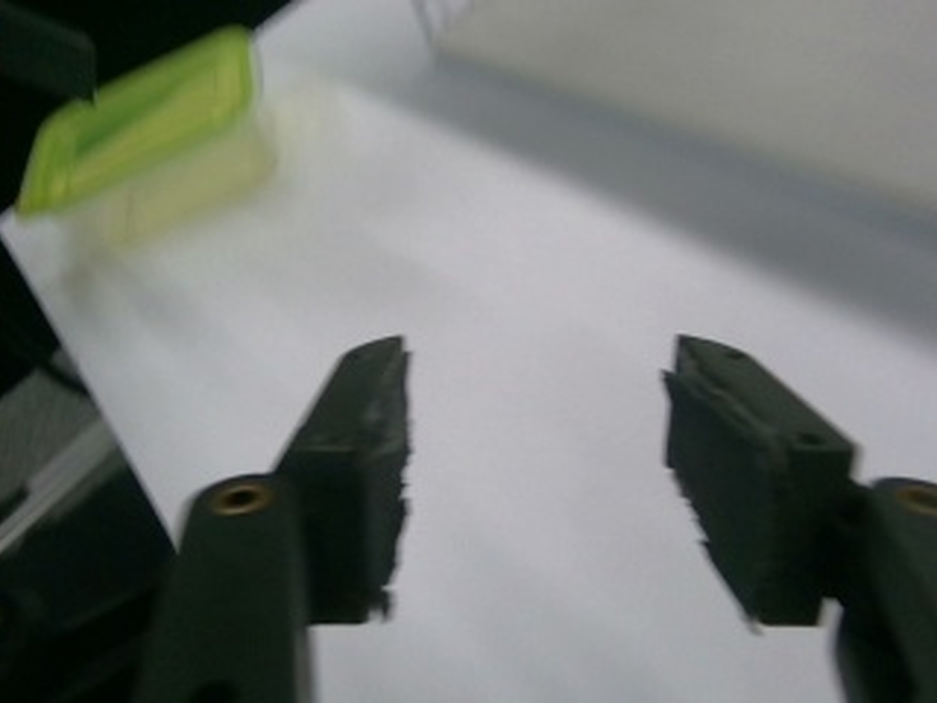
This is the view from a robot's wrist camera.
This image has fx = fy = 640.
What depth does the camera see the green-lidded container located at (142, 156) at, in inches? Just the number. 13.6
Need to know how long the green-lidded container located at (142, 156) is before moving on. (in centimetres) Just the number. 14.9
